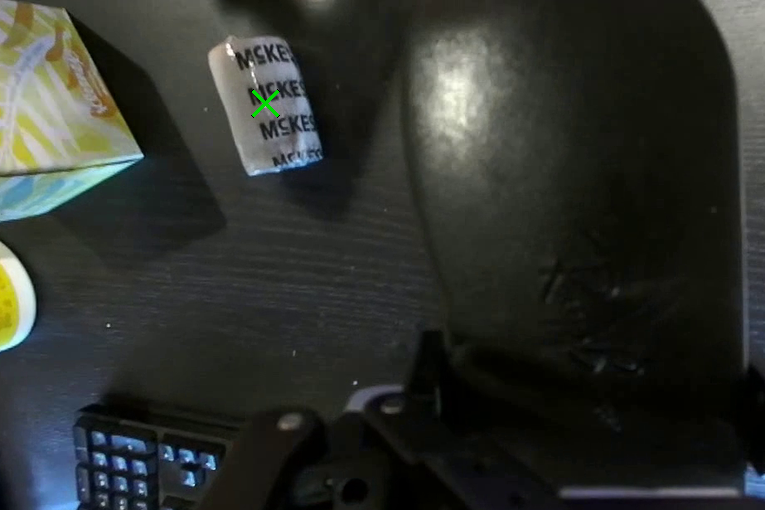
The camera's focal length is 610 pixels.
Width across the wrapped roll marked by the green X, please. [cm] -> 5.0
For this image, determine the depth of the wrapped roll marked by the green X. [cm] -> 36.5
